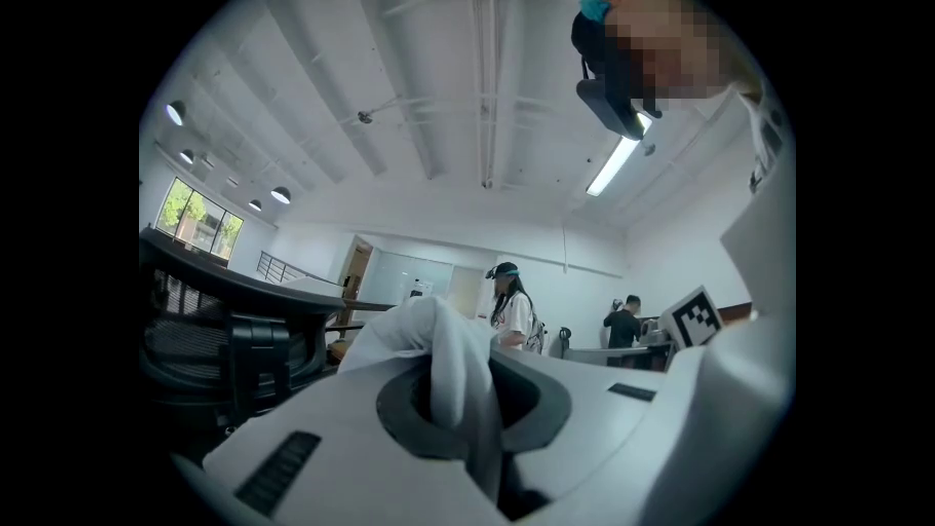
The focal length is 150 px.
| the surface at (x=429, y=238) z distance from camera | 2.75 m |
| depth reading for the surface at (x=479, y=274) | 4.64 m |
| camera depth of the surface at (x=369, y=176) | 3.50 m |
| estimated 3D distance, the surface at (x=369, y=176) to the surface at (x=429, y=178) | 1.95 m |
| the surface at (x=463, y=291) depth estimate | 4.59 m |
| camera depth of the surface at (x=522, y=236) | 2.56 m |
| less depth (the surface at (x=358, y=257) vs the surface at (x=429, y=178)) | the surface at (x=429, y=178) |
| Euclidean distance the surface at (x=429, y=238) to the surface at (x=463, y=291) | 2.31 m |
